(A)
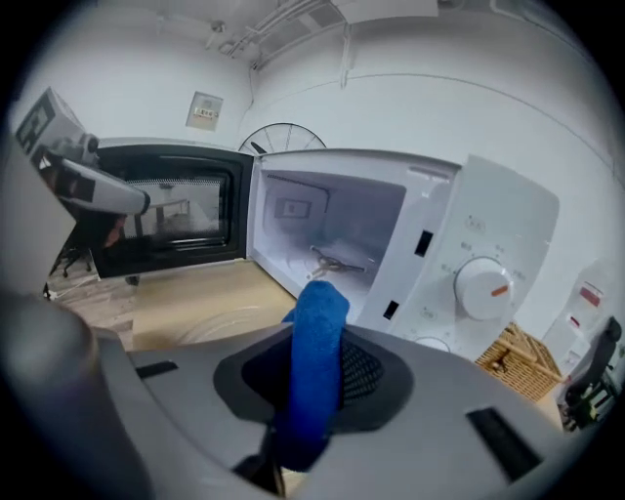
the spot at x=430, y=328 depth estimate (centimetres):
9.7
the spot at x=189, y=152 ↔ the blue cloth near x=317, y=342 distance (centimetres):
33.4
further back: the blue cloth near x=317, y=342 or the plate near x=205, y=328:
plate
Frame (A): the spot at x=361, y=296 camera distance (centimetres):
25.8
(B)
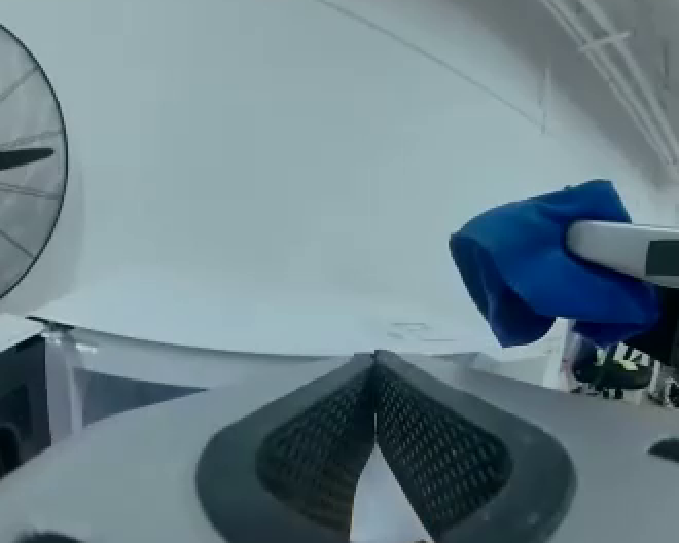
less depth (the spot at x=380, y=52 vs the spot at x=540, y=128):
spot at x=380, y=52
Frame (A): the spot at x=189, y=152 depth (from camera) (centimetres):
18.4
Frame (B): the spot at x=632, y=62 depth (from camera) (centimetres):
136.6
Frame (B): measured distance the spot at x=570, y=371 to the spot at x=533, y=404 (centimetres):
274.2
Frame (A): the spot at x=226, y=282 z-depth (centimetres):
27.2
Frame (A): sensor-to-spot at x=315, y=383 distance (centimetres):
7.1
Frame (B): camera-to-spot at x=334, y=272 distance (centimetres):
124.1
